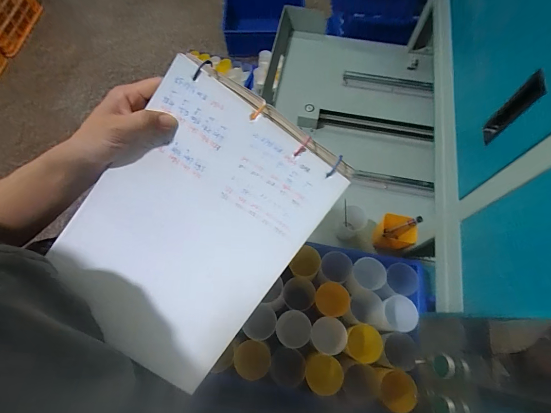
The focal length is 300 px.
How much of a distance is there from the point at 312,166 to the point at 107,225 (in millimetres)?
223

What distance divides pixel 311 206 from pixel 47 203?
0.284m

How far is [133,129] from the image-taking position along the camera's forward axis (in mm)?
276

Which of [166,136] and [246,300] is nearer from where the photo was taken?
[166,136]

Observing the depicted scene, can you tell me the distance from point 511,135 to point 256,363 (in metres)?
0.523

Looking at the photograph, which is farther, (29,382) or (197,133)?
(197,133)

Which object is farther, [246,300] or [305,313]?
[305,313]

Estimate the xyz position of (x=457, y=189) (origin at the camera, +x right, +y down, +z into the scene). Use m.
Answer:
(0.328, -0.031, 0.537)

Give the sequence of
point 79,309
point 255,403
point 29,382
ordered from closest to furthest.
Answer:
point 29,382 < point 79,309 < point 255,403

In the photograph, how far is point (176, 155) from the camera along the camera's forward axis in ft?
0.968

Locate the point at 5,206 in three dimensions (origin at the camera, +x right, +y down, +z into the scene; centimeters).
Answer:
(-28.8, 0.0, 31.7)

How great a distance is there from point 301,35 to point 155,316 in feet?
3.322

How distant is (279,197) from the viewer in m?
0.303

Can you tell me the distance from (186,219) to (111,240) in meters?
0.084

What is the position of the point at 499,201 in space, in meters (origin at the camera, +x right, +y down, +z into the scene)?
(0.312, -0.007, 0.415)

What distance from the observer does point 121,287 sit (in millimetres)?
316

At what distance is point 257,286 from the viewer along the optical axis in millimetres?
320

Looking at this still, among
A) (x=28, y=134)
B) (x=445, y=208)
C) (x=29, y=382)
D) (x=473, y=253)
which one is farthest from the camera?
(x=28, y=134)

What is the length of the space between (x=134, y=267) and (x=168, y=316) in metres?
0.064

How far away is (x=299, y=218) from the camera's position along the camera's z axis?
30.5cm

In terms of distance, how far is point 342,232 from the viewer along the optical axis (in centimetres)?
73.9

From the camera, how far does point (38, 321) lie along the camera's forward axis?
0.223 meters

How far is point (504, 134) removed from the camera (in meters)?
0.428
